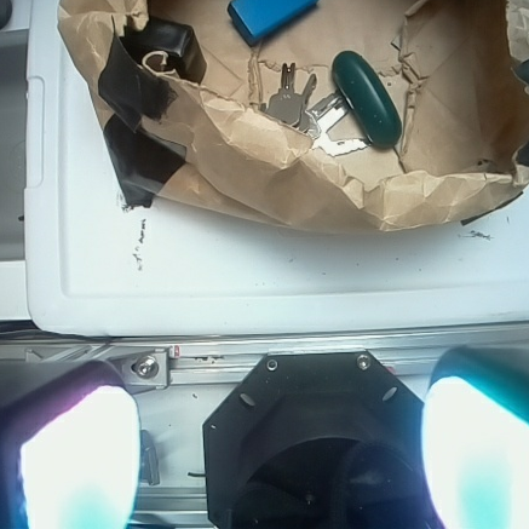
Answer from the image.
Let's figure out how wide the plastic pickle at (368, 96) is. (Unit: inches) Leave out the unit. 1.0
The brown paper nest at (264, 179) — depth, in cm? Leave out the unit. 18.1
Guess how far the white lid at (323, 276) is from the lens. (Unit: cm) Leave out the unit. 28.0
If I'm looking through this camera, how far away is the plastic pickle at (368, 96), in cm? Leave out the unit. 26.5
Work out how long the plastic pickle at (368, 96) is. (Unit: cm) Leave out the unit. 7.4
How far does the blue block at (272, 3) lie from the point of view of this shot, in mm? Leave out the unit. 270
